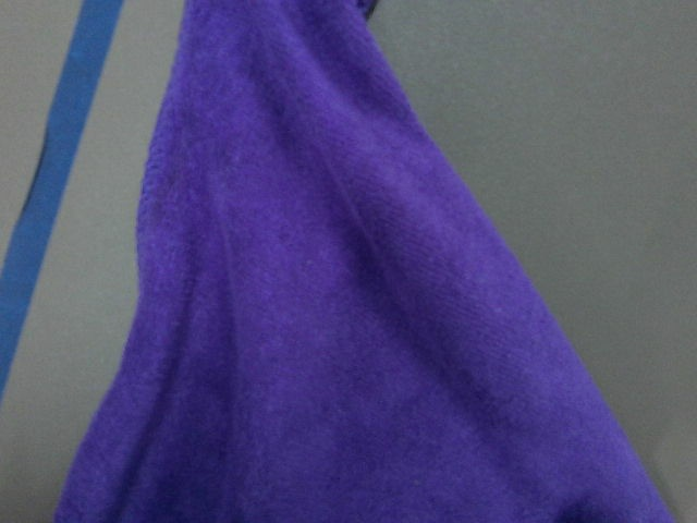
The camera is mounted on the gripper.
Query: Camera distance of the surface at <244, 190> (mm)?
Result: I'd estimate 125 mm.
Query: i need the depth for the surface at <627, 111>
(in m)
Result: Its depth is about 0.135 m.
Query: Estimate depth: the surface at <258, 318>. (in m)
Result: It's 0.127 m away.
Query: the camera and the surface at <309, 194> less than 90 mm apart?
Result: no
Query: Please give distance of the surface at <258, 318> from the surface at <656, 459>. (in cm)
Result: About 12.0 cm, straight-line.
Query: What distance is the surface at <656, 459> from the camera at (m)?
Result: Maybe 0.144 m.
